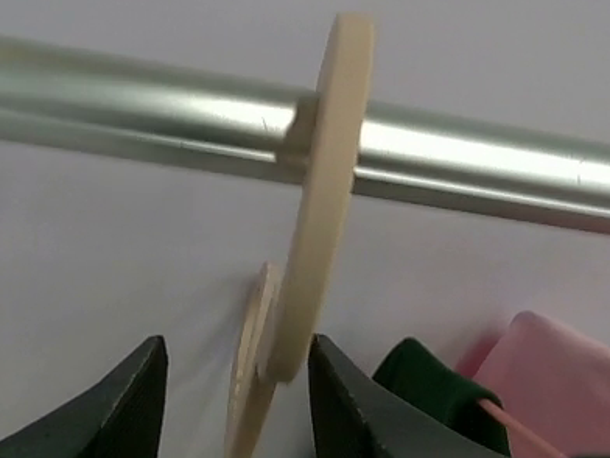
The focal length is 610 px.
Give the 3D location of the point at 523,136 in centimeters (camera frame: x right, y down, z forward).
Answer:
(4.6, -2.0, 13.8)

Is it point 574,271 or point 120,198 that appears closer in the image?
point 120,198

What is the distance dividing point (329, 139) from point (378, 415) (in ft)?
0.146

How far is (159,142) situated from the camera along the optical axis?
0.118 m

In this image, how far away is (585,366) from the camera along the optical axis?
13.63 inches

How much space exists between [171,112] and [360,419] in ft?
0.217

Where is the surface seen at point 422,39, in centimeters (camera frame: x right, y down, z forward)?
(6.1, -9.9, 33.8)

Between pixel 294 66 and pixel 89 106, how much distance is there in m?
0.231

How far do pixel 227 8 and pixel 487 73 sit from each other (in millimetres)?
147

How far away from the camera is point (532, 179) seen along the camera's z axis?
135 millimetres

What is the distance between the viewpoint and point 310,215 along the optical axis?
3.90 inches

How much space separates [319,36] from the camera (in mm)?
327

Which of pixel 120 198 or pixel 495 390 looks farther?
pixel 495 390

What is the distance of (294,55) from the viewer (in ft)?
1.081

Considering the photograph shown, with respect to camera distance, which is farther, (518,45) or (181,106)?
(518,45)

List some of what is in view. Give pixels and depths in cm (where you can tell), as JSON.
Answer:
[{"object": "wooden hanger", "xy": [322, 197]}, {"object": "rail", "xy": [129, 109], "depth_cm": 11.5}]

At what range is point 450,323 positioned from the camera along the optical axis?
0.434 m

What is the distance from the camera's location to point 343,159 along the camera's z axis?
99 millimetres
